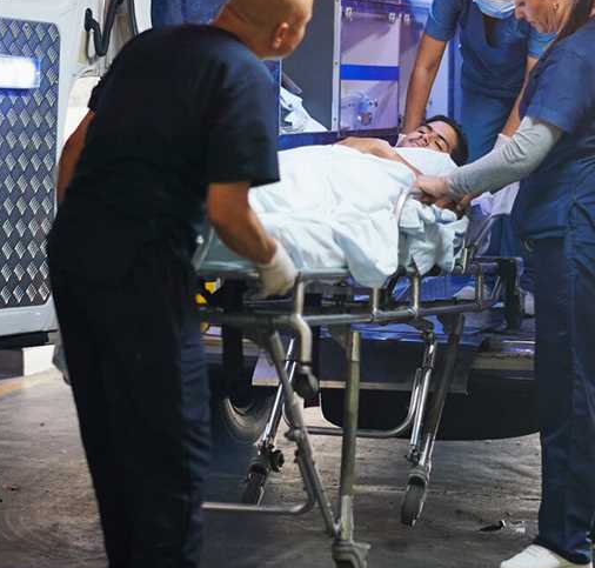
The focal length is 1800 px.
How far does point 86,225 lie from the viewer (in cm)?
409

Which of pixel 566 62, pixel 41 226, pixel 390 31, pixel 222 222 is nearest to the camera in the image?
pixel 222 222

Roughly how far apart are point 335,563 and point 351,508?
0.63 feet

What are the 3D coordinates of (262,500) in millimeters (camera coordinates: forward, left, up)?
(6275, 119, -748)

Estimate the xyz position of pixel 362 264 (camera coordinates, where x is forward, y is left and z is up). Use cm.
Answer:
(490, -18, 5)

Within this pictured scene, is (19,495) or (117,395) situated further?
(19,495)

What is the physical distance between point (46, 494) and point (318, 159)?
175cm

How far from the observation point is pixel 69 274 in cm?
410

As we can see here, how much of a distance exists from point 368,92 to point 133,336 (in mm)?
4278

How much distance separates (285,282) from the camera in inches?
168

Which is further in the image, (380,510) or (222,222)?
(380,510)

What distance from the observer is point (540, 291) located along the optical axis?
204 inches

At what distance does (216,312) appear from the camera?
4.74 meters

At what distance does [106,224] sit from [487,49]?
3.20 metres

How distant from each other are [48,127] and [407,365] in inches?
55.7

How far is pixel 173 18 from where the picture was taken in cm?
617

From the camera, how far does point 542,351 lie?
5185 millimetres

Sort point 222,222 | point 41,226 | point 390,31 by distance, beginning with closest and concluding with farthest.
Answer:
point 222,222, point 41,226, point 390,31

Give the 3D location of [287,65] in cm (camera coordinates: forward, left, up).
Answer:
(767, 4, 93)

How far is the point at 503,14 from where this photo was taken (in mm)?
6877

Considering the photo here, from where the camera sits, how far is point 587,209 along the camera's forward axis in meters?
5.14

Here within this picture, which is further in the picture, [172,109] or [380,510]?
[380,510]

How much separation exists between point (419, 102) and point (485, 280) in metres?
1.53
